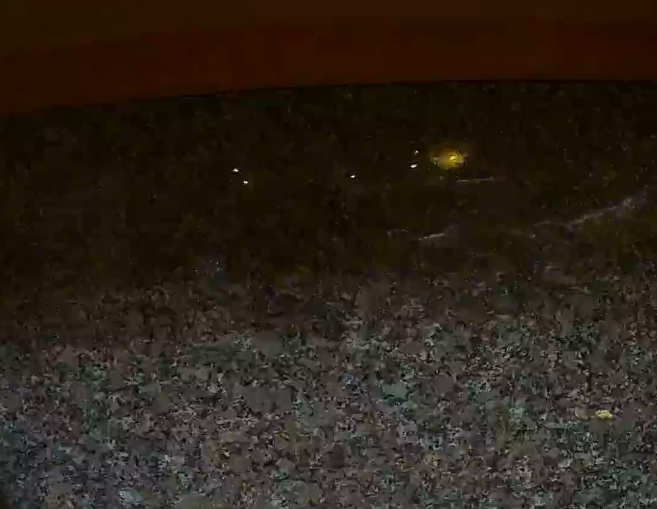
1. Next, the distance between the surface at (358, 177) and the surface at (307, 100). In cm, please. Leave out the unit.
7.8
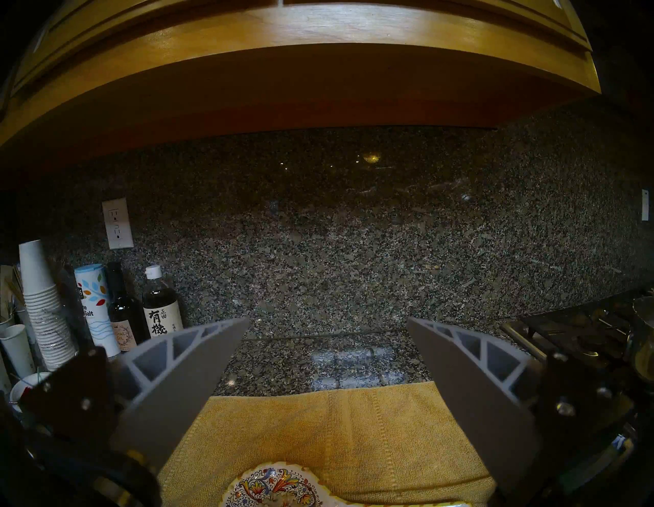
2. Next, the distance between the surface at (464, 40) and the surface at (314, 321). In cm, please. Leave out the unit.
54.4
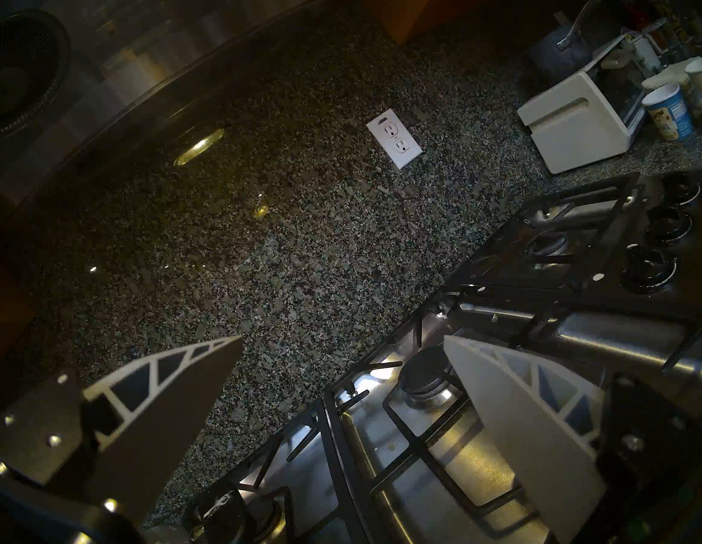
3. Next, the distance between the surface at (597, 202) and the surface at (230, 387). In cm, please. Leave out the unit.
69.5
